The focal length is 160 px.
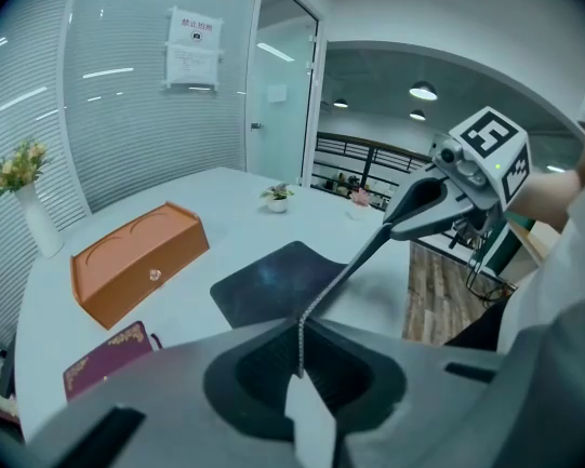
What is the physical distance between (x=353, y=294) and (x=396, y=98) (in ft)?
22.916

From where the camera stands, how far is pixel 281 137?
198.5cm

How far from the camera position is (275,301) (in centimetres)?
23.6

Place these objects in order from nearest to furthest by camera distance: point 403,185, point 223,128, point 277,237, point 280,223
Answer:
1. point 403,185
2. point 277,237
3. point 280,223
4. point 223,128

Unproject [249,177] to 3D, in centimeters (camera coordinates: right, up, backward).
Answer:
(-20.5, 26.6, -74.1)

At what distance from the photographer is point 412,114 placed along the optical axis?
4.008m

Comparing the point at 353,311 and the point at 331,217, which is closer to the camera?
the point at 353,311

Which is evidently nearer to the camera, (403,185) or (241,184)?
(403,185)

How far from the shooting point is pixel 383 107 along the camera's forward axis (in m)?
4.439

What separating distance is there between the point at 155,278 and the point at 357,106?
7.128 m

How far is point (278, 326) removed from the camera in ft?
0.299

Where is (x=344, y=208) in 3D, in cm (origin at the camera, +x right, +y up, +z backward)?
(17.3, 8.8, -52.6)

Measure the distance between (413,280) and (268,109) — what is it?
2.593 meters

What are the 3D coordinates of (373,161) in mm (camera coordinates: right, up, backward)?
(990, 902, -1788)

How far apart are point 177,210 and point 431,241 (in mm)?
2454

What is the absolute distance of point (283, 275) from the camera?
280mm

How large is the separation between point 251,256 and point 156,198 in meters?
0.520

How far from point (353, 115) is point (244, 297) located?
7.045m

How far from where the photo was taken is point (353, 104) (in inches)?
192.62

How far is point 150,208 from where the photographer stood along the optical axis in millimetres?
457

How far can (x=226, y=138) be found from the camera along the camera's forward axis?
1.034 meters

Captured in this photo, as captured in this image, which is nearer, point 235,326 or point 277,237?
point 235,326

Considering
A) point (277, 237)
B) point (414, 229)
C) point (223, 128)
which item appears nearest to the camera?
point (414, 229)
